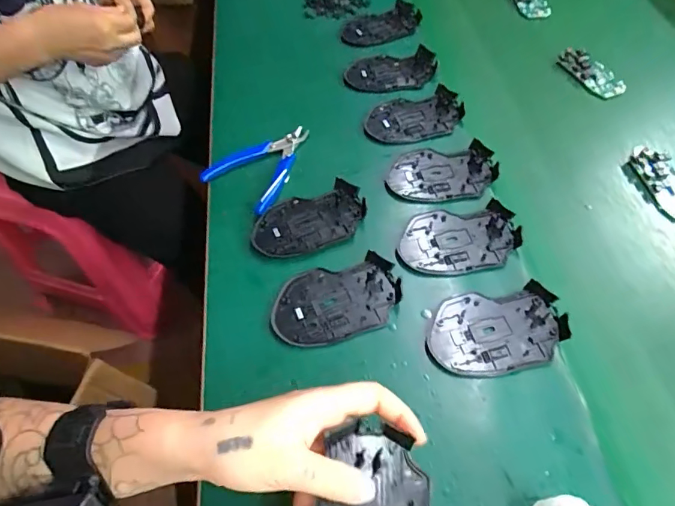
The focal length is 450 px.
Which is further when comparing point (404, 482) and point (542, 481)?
point (542, 481)

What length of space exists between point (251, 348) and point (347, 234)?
0.142 m

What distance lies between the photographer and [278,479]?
259mm

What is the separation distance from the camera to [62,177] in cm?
73.4

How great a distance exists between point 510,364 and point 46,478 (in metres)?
0.349

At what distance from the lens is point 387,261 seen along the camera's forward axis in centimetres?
42.2

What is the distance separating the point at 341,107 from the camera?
575mm

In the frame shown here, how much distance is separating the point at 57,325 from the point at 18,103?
1.420 feet

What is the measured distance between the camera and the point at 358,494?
26.6 centimetres

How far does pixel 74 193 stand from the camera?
75.3 centimetres

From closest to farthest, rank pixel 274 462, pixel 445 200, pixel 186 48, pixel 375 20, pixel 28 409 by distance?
pixel 274 462
pixel 28 409
pixel 445 200
pixel 375 20
pixel 186 48

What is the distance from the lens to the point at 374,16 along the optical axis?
66.2 centimetres

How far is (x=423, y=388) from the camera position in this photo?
368 millimetres

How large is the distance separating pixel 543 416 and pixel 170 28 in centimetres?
97.8

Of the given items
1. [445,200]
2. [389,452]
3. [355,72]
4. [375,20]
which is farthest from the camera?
[375,20]

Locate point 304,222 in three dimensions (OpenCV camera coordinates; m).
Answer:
(-0.033, -0.031, 0.460)

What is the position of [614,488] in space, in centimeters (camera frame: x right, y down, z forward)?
(20.2, 17.2, 33.0)

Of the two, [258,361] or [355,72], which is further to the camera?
[355,72]

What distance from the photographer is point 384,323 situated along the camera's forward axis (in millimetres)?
399

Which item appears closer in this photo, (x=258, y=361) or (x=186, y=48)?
(x=258, y=361)

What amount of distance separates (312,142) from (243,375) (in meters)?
0.287

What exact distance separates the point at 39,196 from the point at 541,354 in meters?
0.792

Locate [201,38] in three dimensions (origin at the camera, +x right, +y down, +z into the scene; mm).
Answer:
(-284, -451, 952)
